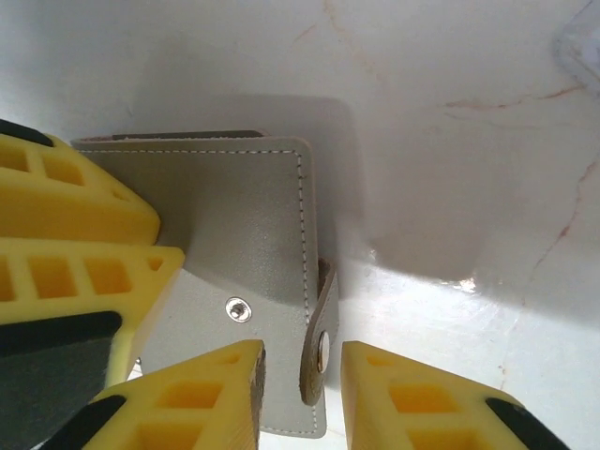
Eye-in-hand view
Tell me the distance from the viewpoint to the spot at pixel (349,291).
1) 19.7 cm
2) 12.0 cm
2

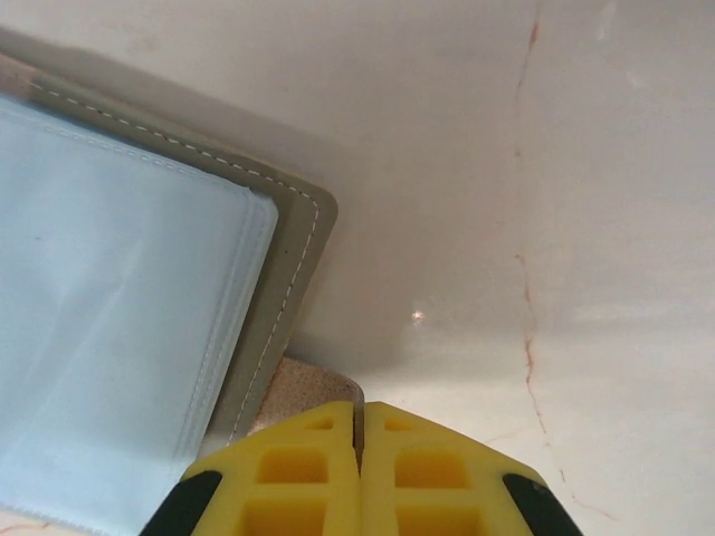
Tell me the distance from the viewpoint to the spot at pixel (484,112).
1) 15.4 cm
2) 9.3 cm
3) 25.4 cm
2

